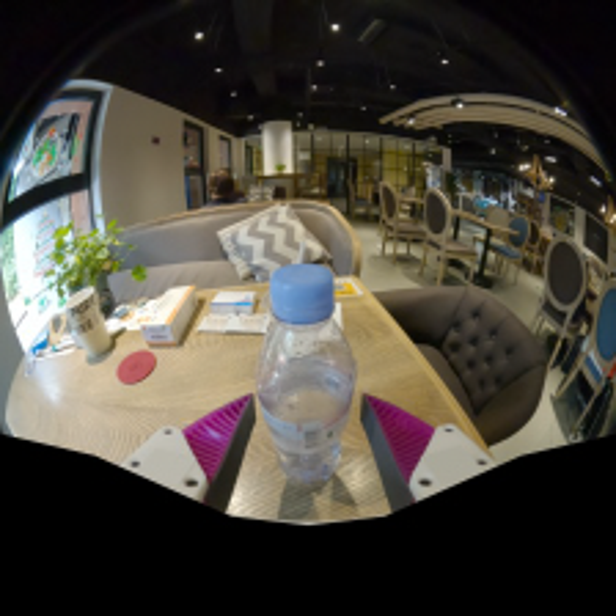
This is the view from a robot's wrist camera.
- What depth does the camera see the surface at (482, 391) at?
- about 0.53 metres
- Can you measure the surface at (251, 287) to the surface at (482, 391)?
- about 0.72 metres
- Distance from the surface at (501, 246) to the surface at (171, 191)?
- about 4.44 metres
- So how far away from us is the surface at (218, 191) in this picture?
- about 1.48 metres
